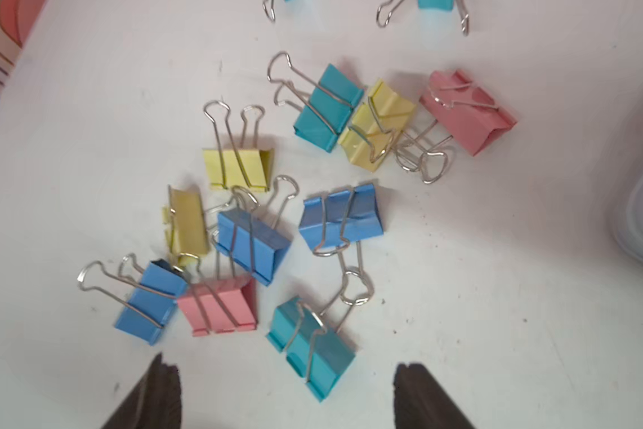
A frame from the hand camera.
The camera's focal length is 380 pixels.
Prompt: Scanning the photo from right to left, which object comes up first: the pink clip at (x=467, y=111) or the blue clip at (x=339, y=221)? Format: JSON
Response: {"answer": "the pink clip"}

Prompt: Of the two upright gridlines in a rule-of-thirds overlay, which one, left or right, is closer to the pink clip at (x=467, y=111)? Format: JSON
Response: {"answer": "right"}

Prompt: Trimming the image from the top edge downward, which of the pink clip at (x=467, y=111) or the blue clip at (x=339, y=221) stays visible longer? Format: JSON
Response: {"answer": "the blue clip"}

